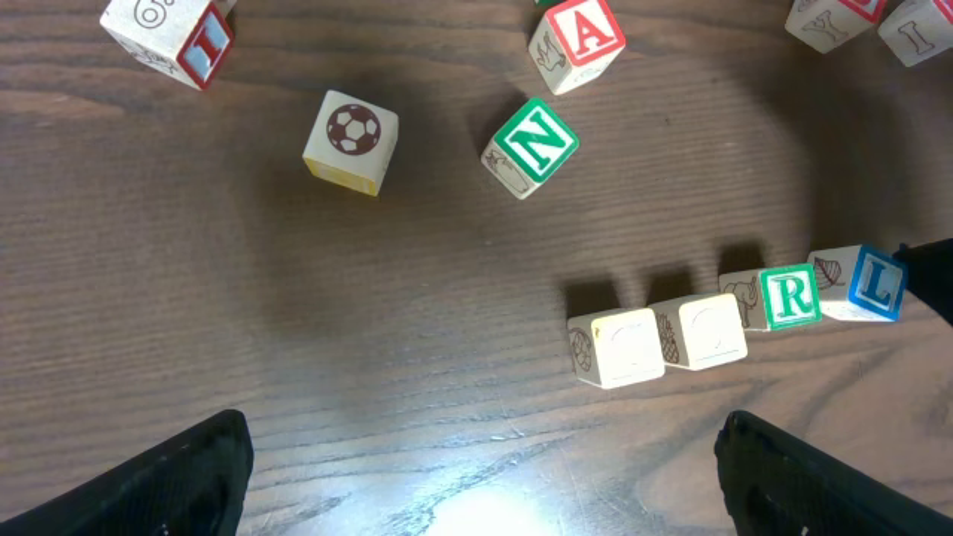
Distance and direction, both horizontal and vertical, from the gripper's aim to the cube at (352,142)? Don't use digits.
Left by five centimetres and up by three centimetres.

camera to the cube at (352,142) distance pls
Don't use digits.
Nineteen centimetres.

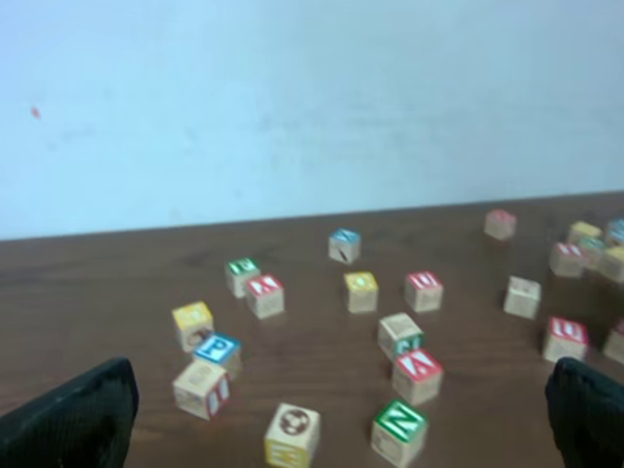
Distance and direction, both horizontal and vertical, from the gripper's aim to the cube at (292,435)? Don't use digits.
Left by three centimetres and down by eighteen centimetres.

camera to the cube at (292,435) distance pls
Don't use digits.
Twenty-nine centimetres.

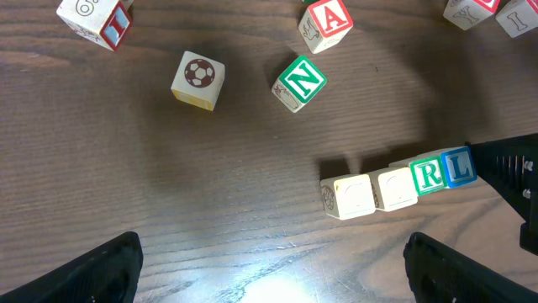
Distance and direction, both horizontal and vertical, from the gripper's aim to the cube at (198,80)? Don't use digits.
Left by five centimetres and up by three centimetres.

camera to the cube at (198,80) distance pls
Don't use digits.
Nineteen centimetres.

